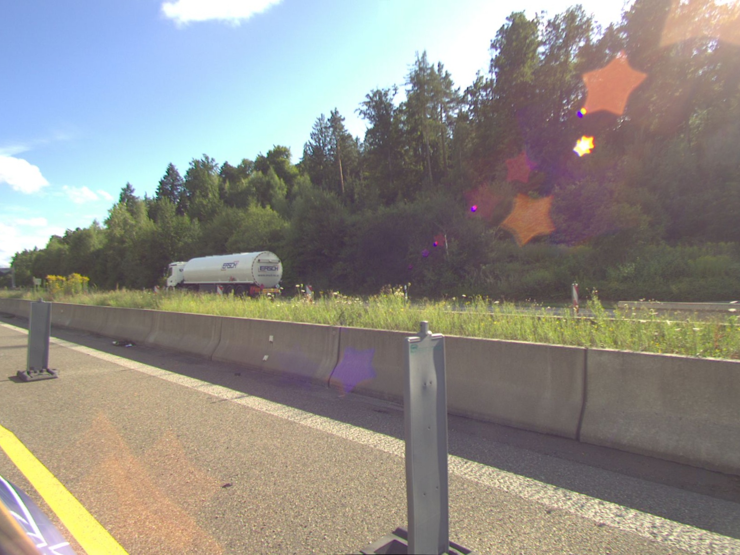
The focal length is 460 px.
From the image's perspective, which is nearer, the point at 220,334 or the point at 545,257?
the point at 220,334

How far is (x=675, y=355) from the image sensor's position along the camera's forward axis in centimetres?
378

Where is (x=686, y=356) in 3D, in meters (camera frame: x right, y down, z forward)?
(2.60, 0.63, 3.69)

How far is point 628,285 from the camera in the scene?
23.9m

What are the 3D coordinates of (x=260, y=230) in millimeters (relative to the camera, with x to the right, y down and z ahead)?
(-11520, -4806, 49088)

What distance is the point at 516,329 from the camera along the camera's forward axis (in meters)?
5.14

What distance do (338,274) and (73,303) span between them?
22.9 meters

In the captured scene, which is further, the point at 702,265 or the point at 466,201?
the point at 466,201

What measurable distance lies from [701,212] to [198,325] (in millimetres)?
39708

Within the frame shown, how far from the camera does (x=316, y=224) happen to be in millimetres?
41652

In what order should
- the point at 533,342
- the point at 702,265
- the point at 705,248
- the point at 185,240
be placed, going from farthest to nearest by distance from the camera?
the point at 185,240 > the point at 705,248 > the point at 702,265 > the point at 533,342

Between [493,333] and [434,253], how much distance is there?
28708 mm

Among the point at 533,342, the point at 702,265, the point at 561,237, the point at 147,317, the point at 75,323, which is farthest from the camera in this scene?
the point at 561,237

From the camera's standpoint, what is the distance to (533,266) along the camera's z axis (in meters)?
30.3

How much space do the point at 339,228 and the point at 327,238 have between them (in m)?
1.39

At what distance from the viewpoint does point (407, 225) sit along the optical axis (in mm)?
36890

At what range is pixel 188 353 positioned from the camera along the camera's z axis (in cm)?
956

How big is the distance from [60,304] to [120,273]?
6343 centimetres

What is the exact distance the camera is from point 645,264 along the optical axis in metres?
25.3

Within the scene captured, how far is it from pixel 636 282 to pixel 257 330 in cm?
2232

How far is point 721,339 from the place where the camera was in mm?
3892

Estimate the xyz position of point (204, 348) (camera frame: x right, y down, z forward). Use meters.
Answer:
(-3.31, 1.37, 9.39)

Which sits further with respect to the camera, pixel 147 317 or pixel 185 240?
pixel 185 240
